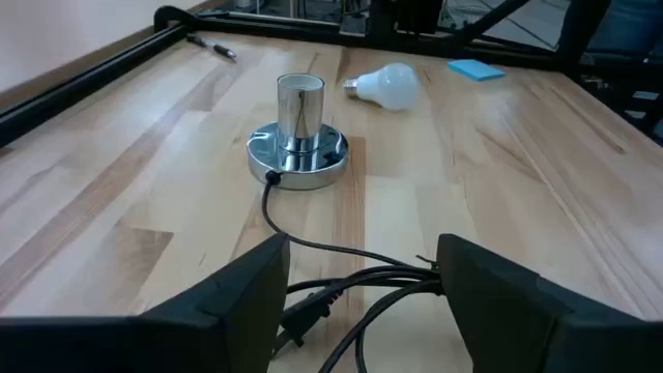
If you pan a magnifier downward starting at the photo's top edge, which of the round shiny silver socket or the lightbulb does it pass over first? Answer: The lightbulb
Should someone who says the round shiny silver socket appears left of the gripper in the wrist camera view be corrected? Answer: No
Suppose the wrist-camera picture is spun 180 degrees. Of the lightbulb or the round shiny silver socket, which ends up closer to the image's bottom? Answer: The lightbulb
